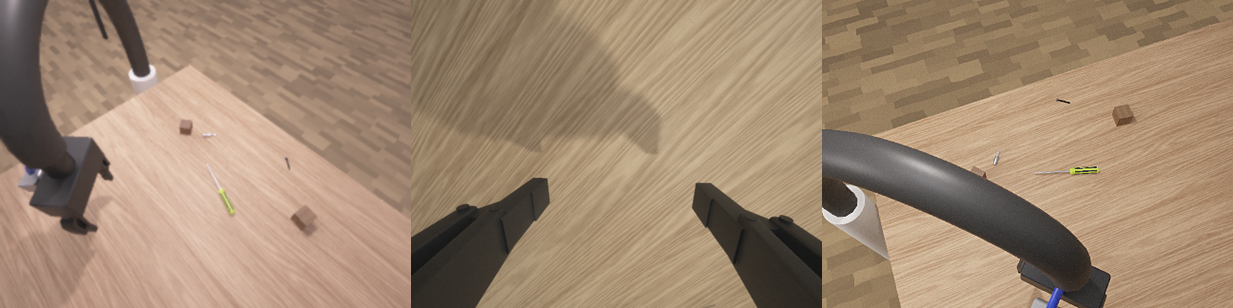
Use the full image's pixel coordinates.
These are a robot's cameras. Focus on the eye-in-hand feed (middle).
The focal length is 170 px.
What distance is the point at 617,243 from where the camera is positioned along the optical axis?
0.210m

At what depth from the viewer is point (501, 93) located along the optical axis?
0.527ft

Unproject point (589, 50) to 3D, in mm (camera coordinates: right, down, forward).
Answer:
(-24, -92, 149)

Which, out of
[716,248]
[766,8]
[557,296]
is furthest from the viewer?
[557,296]

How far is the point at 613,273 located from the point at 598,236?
0.207 ft

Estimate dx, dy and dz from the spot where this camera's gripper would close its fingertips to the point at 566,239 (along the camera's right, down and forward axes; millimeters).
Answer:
(-66, 80, 93)

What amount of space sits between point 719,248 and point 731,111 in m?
0.167

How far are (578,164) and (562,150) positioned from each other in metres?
0.022

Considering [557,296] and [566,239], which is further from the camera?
[557,296]

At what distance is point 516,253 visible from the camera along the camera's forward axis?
0.715 feet

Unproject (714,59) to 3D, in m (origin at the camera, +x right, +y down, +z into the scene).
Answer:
(0.087, -0.085, 0.149)

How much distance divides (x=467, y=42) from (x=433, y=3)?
0.036m

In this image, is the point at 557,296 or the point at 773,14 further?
the point at 557,296

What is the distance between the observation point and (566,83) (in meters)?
0.157

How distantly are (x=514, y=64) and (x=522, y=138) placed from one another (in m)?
0.068

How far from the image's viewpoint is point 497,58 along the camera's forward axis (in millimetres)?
152

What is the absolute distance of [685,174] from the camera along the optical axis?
181 mm

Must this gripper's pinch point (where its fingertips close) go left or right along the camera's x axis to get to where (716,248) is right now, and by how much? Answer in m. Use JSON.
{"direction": "right", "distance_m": 0.123}

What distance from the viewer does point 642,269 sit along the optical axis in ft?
0.727

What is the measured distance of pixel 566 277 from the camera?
22.8 centimetres

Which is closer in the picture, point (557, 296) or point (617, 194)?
point (617, 194)

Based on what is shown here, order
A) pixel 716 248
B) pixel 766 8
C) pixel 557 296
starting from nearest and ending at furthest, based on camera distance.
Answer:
pixel 766 8
pixel 716 248
pixel 557 296

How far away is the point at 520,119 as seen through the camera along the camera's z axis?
0.550 ft

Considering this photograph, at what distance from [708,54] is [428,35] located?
24.9 centimetres

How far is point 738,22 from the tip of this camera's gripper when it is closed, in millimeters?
173

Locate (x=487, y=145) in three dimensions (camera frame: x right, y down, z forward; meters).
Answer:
(-0.136, -0.009, 0.176)

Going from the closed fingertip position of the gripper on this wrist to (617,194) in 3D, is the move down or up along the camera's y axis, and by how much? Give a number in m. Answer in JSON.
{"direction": "down", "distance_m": 0.019}
